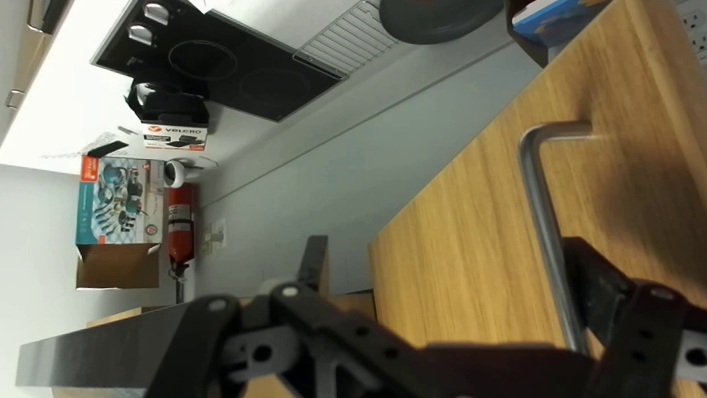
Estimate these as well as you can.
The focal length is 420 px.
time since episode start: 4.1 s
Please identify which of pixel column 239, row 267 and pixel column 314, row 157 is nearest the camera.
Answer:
pixel column 314, row 157
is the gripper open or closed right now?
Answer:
The gripper is open, with its fingers spread apart.
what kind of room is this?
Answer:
a kitchen
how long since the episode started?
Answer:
4.1 s
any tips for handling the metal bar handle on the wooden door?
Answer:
grip it firmly, pull slowly and steadily
